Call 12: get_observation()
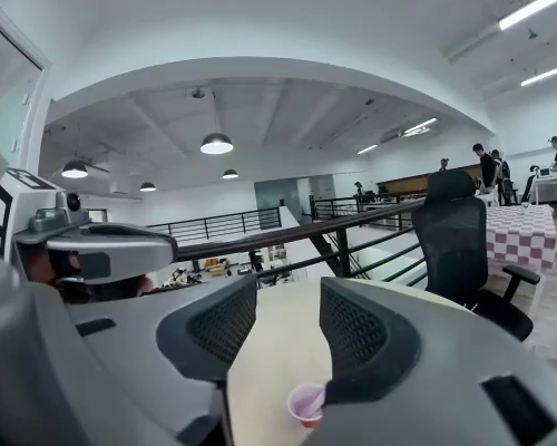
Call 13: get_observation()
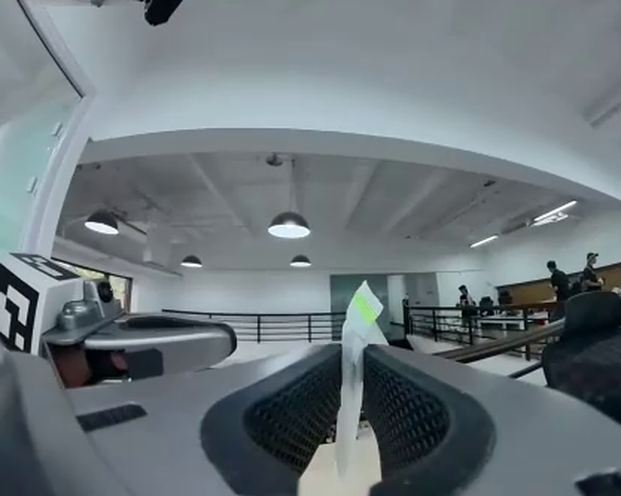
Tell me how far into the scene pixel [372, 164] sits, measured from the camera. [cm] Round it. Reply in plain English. In camera coordinates, pixel [372, 164] has a depth of 369 centimeters.
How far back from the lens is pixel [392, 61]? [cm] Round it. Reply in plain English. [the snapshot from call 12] Relative to the camera, pixel [392, 61] sits at a depth of 107 centimeters.
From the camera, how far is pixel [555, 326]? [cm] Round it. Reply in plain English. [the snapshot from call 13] Pixel [555, 326] lies at roughly 92 centimeters from the camera.
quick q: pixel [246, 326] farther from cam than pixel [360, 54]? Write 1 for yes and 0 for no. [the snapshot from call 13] 1
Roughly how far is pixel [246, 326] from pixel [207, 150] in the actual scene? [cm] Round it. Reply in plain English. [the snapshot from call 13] Pixel [246, 326] and pixel [207, 150] are 639 centimeters apart.
